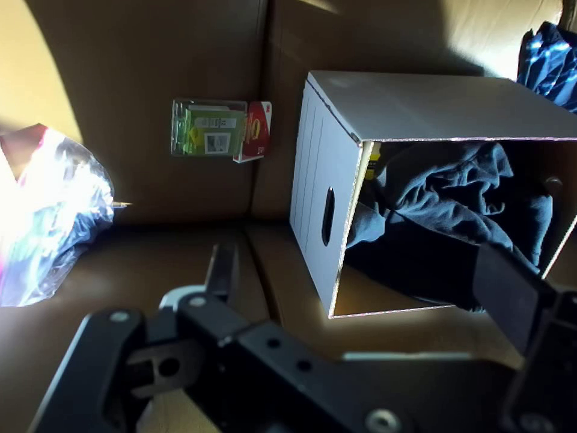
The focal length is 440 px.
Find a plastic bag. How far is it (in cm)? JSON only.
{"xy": [65, 211], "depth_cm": 69.1}
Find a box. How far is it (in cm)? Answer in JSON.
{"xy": [366, 109], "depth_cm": 62.4}
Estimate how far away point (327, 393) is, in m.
0.077
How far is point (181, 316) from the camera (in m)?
0.110
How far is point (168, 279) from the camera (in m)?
0.744
